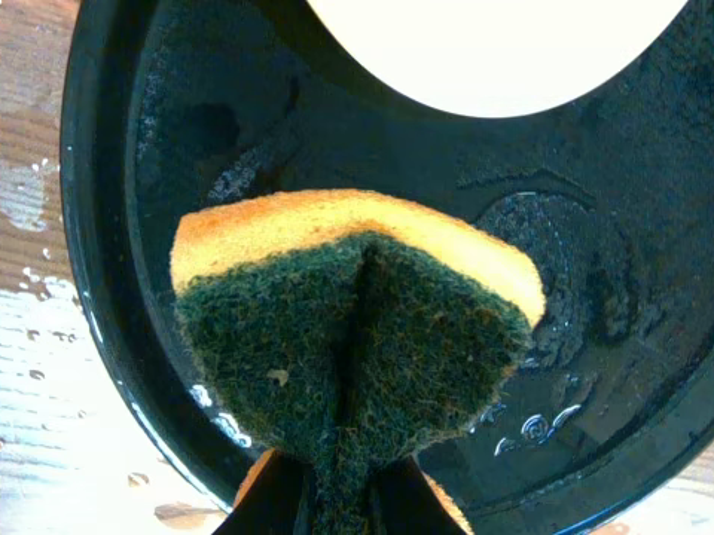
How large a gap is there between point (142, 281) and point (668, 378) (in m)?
0.28

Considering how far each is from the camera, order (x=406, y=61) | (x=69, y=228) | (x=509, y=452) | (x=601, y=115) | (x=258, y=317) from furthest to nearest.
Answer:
(x=509, y=452) → (x=601, y=115) → (x=406, y=61) → (x=69, y=228) → (x=258, y=317)

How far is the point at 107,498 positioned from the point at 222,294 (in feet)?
0.61

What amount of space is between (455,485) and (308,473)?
207 millimetres

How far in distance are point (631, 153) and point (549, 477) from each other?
176mm

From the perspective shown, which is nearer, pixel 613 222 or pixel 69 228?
pixel 69 228

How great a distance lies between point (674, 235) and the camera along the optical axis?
0.829ft

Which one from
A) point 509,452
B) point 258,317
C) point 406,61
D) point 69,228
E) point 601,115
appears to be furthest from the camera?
point 509,452

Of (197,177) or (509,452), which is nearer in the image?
(197,177)

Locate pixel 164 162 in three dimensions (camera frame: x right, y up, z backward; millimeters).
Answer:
(-69, 37, -169)

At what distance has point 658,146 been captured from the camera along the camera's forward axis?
0.23m

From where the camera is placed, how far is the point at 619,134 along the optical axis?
8.89 inches

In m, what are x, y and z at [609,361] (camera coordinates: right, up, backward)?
(0.135, -0.051, -0.262)

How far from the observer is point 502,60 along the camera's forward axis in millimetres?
181

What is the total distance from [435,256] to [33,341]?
17.1 centimetres

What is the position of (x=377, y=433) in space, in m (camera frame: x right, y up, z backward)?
(0.003, -0.024, -0.070)

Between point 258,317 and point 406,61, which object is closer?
point 258,317

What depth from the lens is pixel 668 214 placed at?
0.25 m

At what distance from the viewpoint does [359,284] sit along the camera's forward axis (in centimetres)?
6.8

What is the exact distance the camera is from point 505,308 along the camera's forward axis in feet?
0.22

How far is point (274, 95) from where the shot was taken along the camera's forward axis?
175 millimetres

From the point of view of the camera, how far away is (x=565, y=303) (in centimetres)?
24.2

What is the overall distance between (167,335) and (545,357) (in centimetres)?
18.0
